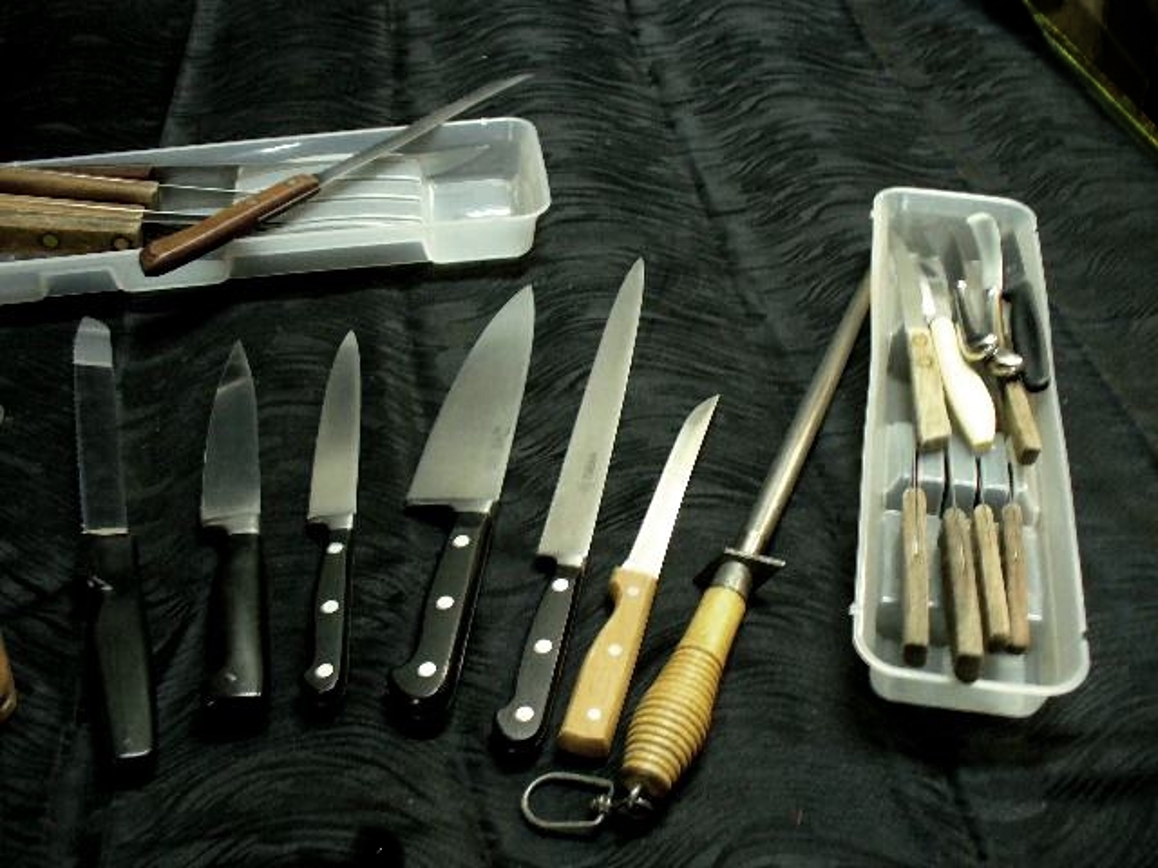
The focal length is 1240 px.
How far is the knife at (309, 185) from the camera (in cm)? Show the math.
Opposite edges: (139, 264), (524, 81)
Real size across the view: about 26.8 cm
Apparent size = sqrt((524 - 139)^2 + (264 - 81)^2) = 426 px
Distance from the camera = focal length * real size / apparent size = 1240 * 26.8 / 426 = 78.0 cm
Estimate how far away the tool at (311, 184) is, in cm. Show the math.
Opposite edges: (139, 265), (527, 79)
Real size across the view: about 27.1 cm
Apparent size = sqrt((527 - 139)^2 + (265 - 79)^2) = 430 px
Distance from the camera = focal length * real size / apparent size = 1240 * 27.1 / 430 = 78.1 cm
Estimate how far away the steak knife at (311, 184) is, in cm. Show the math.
Opposite edges: (141, 268), (529, 74)
Real size across the view: about 27.3 cm
Apparent size = sqrt((529 - 141)^2 + (268 - 74)^2) = 434 px
Distance from the camera = focal length * real size / apparent size = 1240 * 27.3 / 434 = 78.0 cm
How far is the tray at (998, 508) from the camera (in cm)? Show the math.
Opposite edges: (969, 192), (969, 712)
Real size across the view: about 27.9 cm
Apparent size = 712 - 192 = 520 px
Distance from the camera = focal length * real size / apparent size = 1240 * 27.9 / 520 = 66.5 cm
